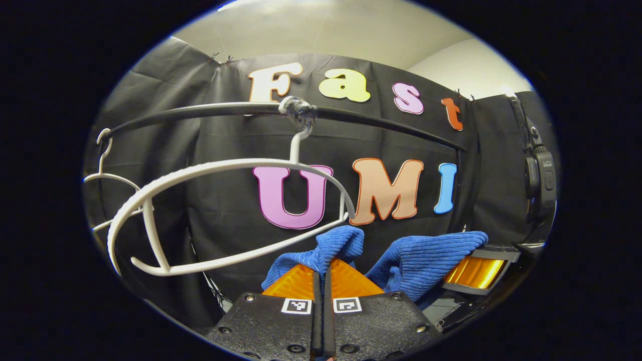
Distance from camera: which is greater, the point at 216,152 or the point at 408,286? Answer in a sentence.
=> In this photo, of the point at 216,152 and the point at 408,286, the more distant one is the point at 216,152.
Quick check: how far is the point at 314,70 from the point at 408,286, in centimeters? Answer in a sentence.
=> The Euclidean distance from the point at 314,70 to the point at 408,286 measures 81.9 centimetres.
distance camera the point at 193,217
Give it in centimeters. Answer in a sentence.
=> In this image, the depth of the point at 193,217 is roughly 52.5 centimetres.
